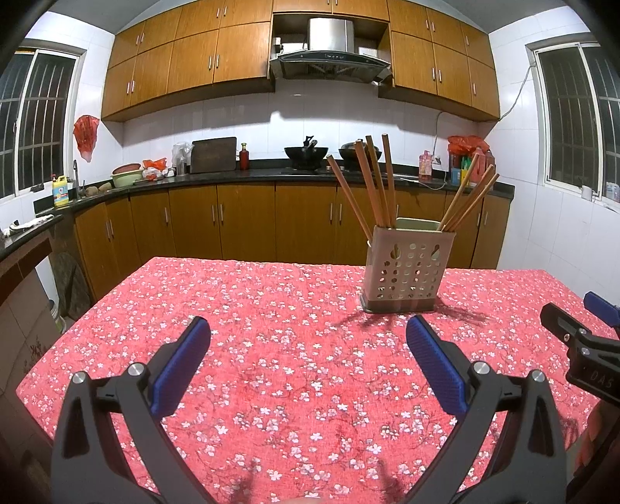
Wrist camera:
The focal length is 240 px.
Prompt: For this image, determine the depth of the red floral cloth near (271, 349). In inches, please. Round it.
Response: approx. 11in

Prompt: Answer this for the image: the wok near (306, 151) closer to the camera than the beige perforated utensil holder near (407, 271)?
Response: no

Prompt: Please compare the spot at pixel (161, 301) and the spot at pixel (498, 244) and say which is nearer to the camera.
Response: the spot at pixel (161, 301)

Prompt: Give me the range from the camera to the spot at pixel (465, 111). In inches, please. Round it.
Response: approx. 59in

Prompt: Can you tell me which is farther away, the spot at pixel (299, 450) or the spot at pixel (501, 329)?
Response: the spot at pixel (501, 329)

Prompt: Is the spot at pixel (409, 162) less than 30in out from the lens?
Response: no

Prompt: How far does the camera sit from the spot at pixel (241, 88), in inches? Round it.
Response: approx. 59in

